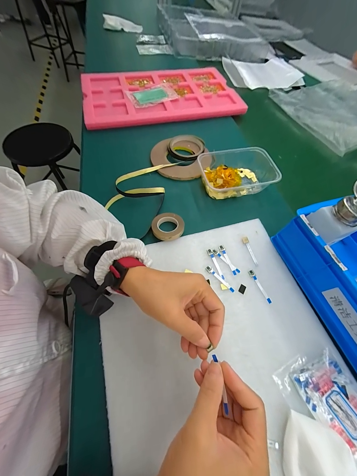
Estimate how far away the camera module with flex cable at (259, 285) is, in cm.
31.5
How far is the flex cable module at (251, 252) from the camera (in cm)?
34.6
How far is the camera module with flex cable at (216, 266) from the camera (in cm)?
33.0
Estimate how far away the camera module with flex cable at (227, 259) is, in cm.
33.6
